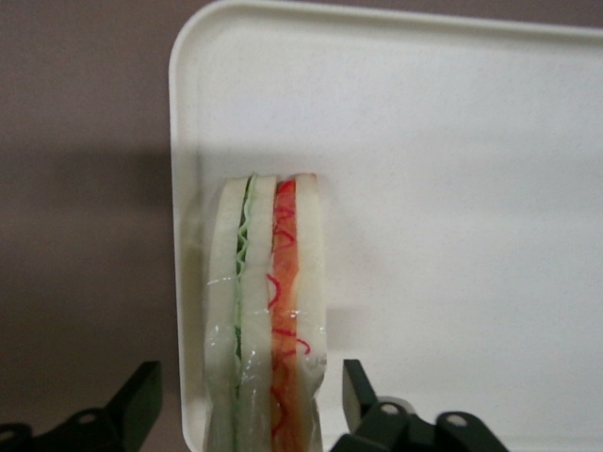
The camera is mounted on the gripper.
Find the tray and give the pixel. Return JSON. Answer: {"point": [452, 188]}
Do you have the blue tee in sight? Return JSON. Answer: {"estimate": false}
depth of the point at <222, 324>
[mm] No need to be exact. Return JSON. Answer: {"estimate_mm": 131}
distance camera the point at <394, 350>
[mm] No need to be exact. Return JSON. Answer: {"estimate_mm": 226}
